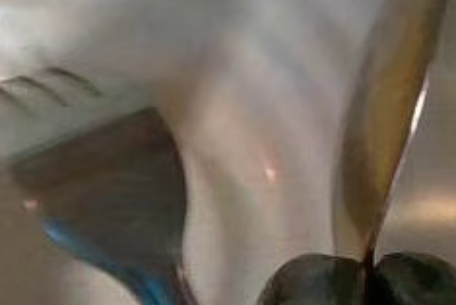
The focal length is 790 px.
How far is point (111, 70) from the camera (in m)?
0.15
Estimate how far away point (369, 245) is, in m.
0.11
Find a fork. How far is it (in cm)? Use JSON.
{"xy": [88, 152], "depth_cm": 12.3}
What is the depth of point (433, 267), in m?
0.10
